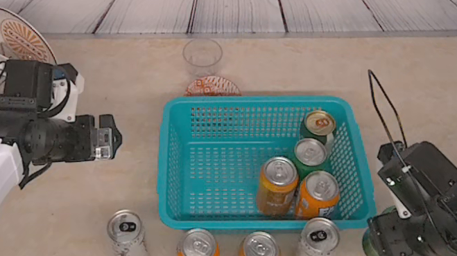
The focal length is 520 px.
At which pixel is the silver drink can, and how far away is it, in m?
(125, 227), 0.779 m
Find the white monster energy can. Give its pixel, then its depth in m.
(316, 250), 0.757 m
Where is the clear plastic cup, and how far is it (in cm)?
(202, 56), 115.3 cm
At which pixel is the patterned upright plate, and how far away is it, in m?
(3, 32), 1.059 m
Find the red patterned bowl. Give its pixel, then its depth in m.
(206, 86), 1.091 m
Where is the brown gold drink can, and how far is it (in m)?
(319, 124), 0.934 m
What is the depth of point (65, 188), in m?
0.987
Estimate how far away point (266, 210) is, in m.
0.927
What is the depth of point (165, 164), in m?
0.898
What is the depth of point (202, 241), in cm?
79.5
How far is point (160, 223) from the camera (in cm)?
82.9
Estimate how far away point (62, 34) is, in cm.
127.6
